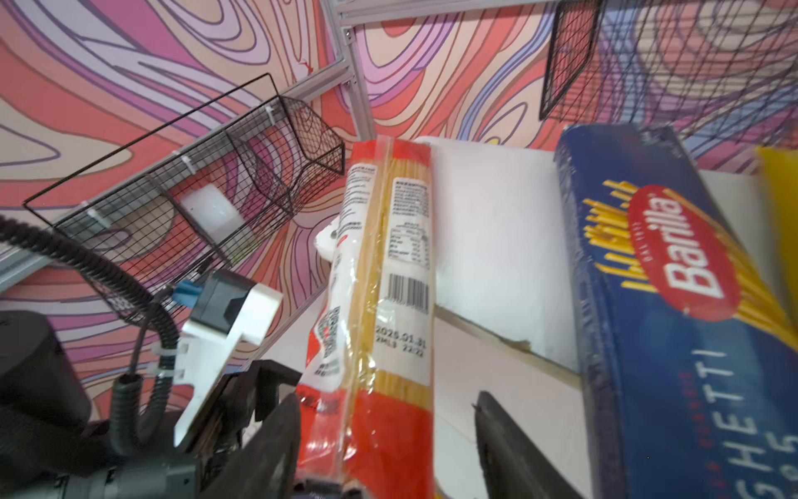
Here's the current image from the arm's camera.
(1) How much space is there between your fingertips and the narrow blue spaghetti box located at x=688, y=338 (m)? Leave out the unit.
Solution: 0.124
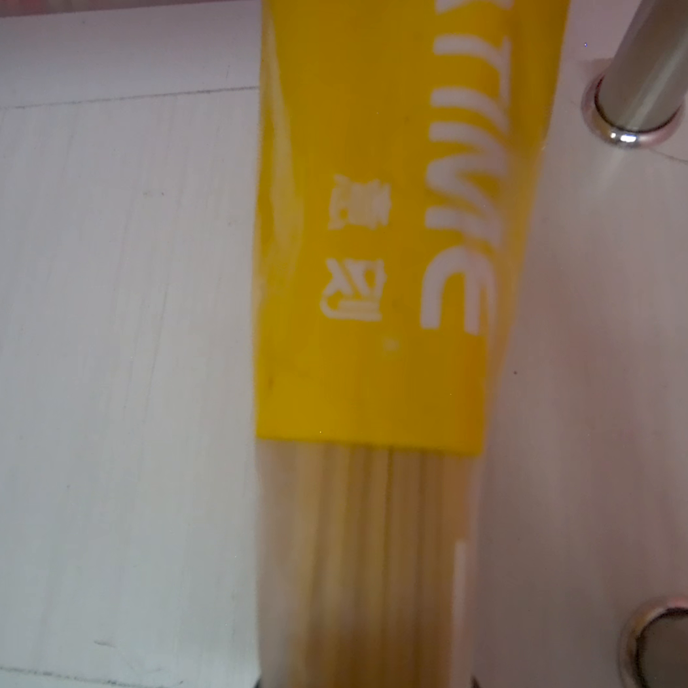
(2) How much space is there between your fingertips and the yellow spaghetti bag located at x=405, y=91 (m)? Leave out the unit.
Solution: 0.097
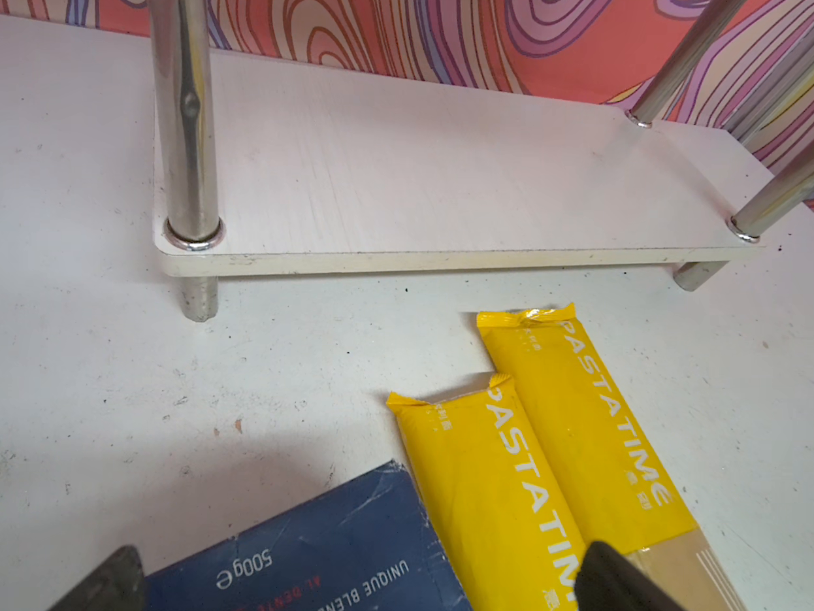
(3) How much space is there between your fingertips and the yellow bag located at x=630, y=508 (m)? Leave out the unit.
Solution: 0.228
